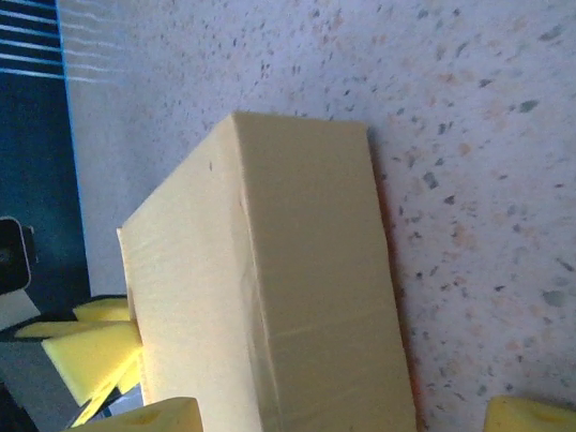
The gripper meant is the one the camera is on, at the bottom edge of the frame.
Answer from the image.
1. Across and up/down, how far is the paper box at x=256, y=257 from where the TCP is pointing?
(A) left: 1.9 centimetres, up: 3.2 centimetres
(B) left: 1.9 centimetres, down: 3.2 centimetres
A
2. In the approach direction, what's the distance between the fingertips and the paper box at x=256, y=257?
1.5 centimetres
